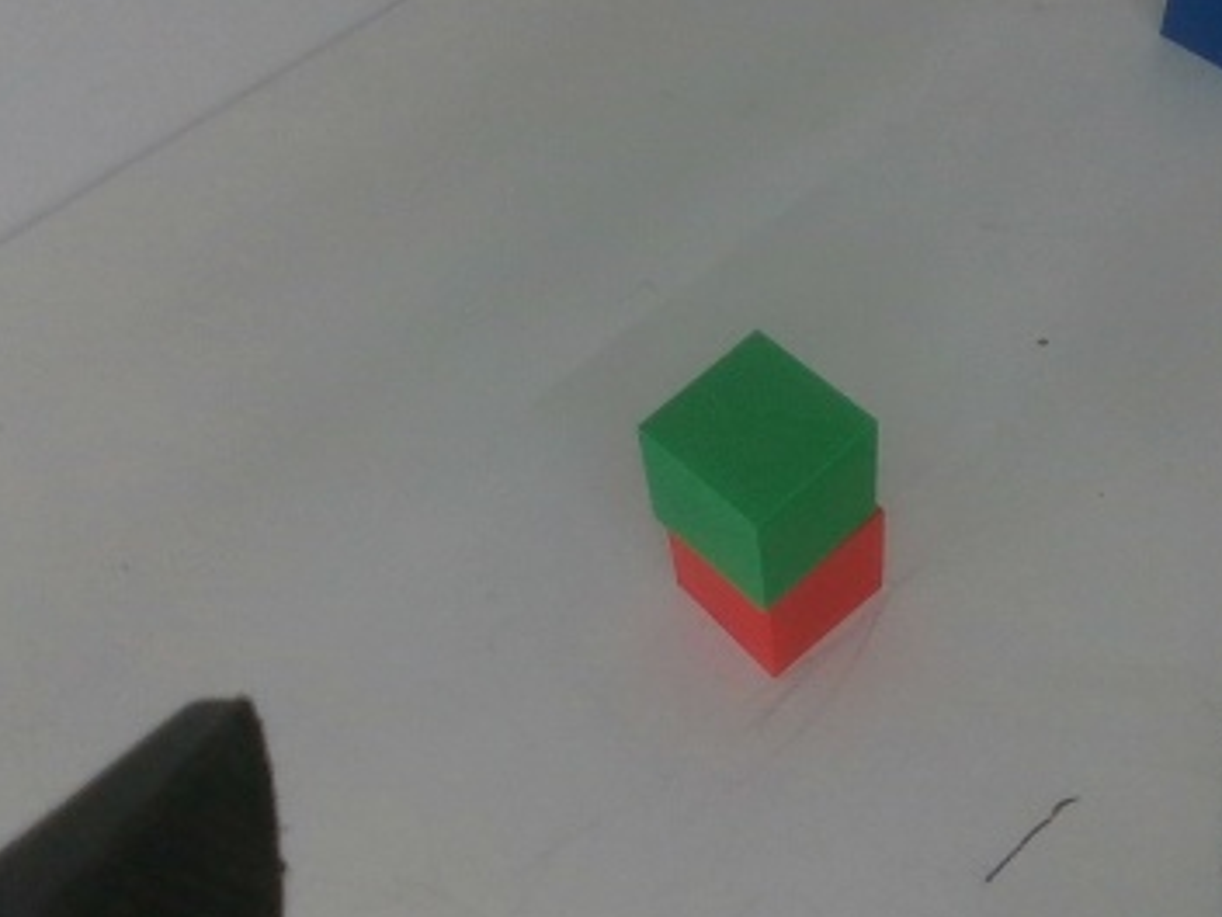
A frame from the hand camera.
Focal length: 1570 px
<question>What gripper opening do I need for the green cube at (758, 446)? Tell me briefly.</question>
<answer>Around 0.067 metres across.</answer>
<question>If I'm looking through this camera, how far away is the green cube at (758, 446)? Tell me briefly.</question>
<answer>The camera is 0.453 metres from the green cube at (758, 446).</answer>
